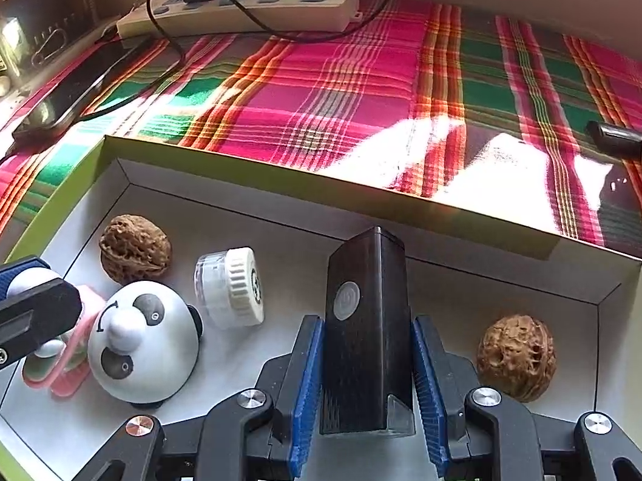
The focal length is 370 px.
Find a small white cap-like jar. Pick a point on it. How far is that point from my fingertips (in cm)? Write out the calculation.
Where the fingertips would meet: pixel (366, 336), depth ≈ 12.9 cm
Small white cap-like jar: pixel (231, 285), depth ≈ 11.2 cm
Forward = object depth − fingertip depth = 11.2 − 12.9 = -1.7 cm
Right of the fingertips ≈ -4.3 cm
Down from the fingertips ≈ -2.0 cm
Straight-line distance = √(forward² + right² + down²) = √((-1.7)² + (-4.3)² + (-2.0)²) = 5.0 cm
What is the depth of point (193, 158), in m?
0.140
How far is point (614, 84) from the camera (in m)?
0.263
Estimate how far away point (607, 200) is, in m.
0.175
